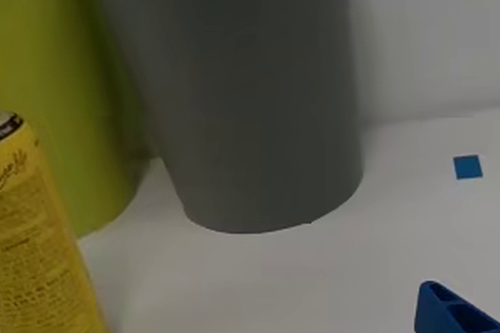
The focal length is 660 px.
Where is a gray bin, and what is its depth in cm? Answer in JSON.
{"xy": [243, 58], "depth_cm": 44.4}
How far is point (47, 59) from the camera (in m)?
0.52
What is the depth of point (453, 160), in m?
0.53
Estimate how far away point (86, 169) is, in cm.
56.3
